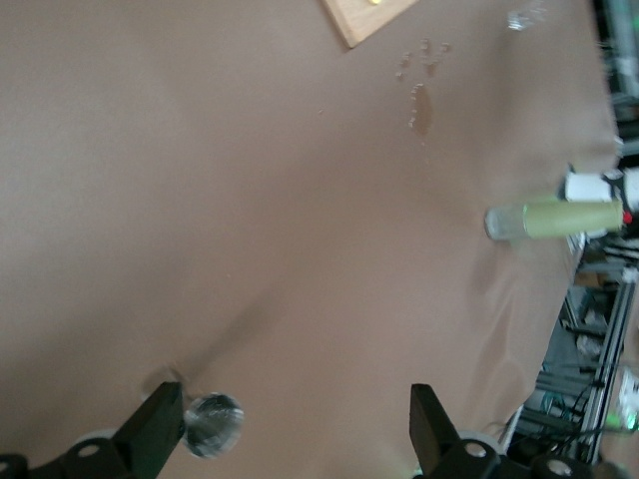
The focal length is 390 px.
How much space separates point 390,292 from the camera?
0.61 m

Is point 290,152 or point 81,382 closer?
point 81,382

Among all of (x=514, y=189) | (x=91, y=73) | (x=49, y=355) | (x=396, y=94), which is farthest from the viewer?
(x=514, y=189)

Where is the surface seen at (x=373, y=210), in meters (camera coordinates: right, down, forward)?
(0.078, -0.052, 0.592)

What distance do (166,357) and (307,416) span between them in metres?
0.21

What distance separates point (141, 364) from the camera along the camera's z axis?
0.37 meters

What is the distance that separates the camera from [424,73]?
69.1 cm

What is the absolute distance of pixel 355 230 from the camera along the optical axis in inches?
22.28

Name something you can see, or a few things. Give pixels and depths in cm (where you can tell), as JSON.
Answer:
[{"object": "tall olive-green bottle", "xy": [559, 218], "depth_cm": 71.7}, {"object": "glass", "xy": [523, 17]}, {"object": "small steel jigger", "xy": [212, 425]}]

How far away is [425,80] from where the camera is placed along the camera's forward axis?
693 millimetres

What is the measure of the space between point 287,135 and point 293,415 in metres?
0.35

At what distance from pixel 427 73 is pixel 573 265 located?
2.769 ft

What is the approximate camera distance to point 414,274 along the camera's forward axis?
0.66m

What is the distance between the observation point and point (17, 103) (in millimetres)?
313

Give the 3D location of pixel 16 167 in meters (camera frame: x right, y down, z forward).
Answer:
(-0.249, -0.062, 0.311)

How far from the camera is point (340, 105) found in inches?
21.76

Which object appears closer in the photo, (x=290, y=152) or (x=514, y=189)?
(x=290, y=152)

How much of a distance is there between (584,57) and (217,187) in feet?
4.84
